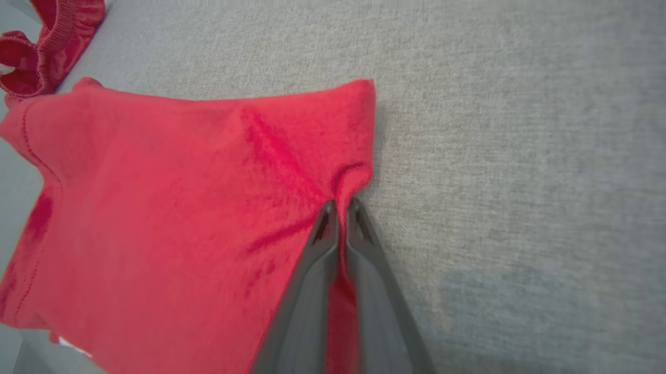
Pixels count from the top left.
Between point column 134, row 184 and point column 436, row 269, the one that comes first in depth is point column 436, row 269.
Between point column 411, row 14 and point column 425, row 270, the one that comes first in depth is point column 425, row 270.
Seen from the camera, point column 554, row 41 lies at a depth of 93mm.
Point column 478, row 110 sits 97mm from the camera.
The distance from the camera to point column 437, row 318 is 85mm.
The segment joining point column 554, row 41 and point column 437, row 318 has a length of 111mm.
